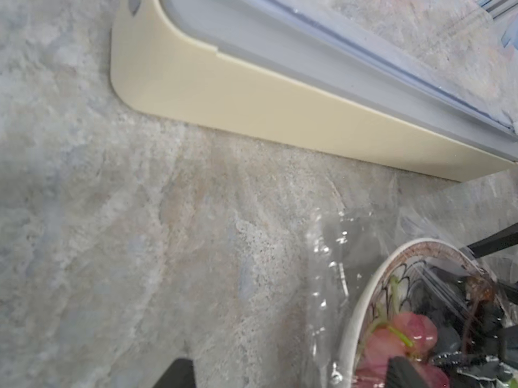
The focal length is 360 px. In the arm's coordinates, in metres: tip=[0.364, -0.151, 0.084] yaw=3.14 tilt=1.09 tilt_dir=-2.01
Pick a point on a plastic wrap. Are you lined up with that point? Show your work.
Plastic wrap: at (402, 296)
Where the gripper would land if lowered vertically: (183, 366)
Gap right in the image ≈ 0.116 m
Gap up in the image ≈ 0.031 m
Image right, in the arm's axes = (cos(yaw), sin(yaw)) = (cos(3.14), sin(3.14)) = (-1.000, 0.002)
Image up, in the arm's axes = (-sin(yaw), cos(yaw)) = (-0.002, -1.000)
Move = gap right · image right + gap up · image up = 0.116 · (-1.000, 0.002) + 0.031 · (-0.002, -1.000) = (-0.116, -0.031) m
New position = tip + move = (0.364, -0.151) + (-0.116, -0.031) = (0.248, -0.182) m
Length of the move = √((-0.116)² + (-0.031)²) = 0.120 m
Lined up (within 0.02 m)? 0.120 ≥ 0.02, so no
